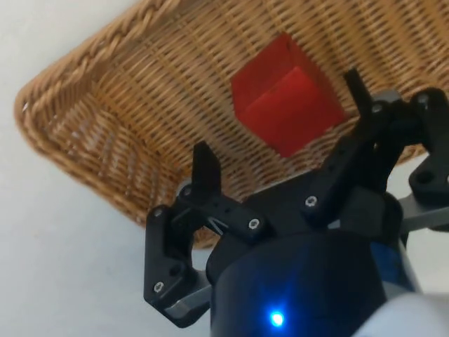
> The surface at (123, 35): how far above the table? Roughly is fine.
Its height is 4 cm.
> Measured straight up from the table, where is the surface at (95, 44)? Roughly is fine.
It's 5 cm up.
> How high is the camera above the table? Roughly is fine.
It's 29 cm up.
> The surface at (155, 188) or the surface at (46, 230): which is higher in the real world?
It's the surface at (155, 188).
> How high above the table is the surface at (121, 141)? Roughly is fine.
Its height is 3 cm.
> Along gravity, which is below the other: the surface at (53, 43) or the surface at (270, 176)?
It's the surface at (53, 43).
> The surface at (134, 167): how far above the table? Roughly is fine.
It's 4 cm up.
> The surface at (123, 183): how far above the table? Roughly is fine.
It's 5 cm up.
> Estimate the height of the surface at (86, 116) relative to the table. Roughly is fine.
Its height is 3 cm.
